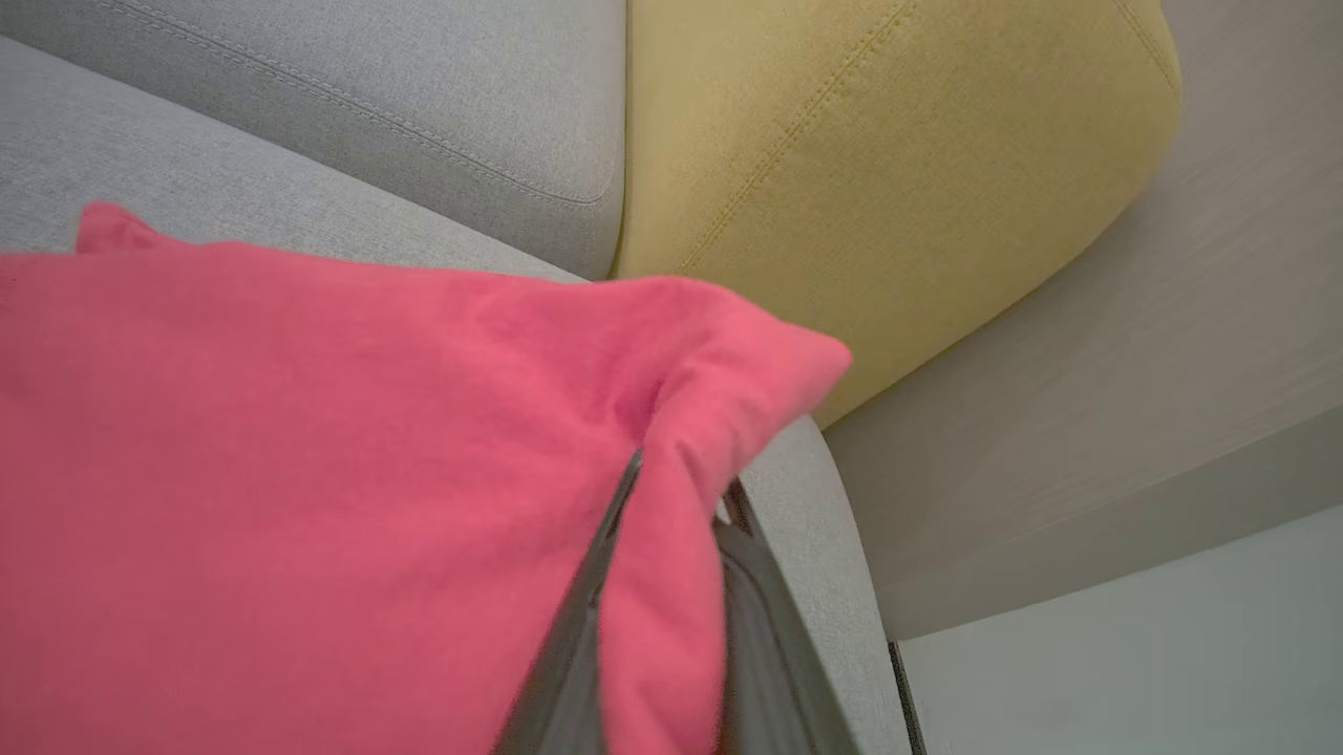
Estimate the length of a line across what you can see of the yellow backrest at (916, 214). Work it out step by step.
Real span ≈ 39.8 cm
Edges: (626, 214), (1118, 214)
Span in pixels = 1118 - 626 = 492 px
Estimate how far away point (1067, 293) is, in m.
0.438
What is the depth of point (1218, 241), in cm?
36.7
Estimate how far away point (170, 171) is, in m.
0.212
